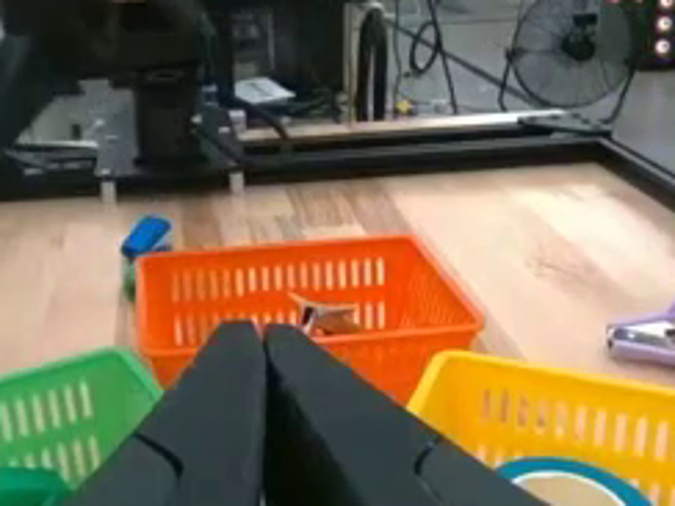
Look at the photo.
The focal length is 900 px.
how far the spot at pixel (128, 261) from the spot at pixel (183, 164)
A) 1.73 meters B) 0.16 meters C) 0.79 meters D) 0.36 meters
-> B)
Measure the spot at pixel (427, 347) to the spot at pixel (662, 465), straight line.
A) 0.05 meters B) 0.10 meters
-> B)
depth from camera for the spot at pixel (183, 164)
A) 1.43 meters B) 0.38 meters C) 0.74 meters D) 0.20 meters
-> C)
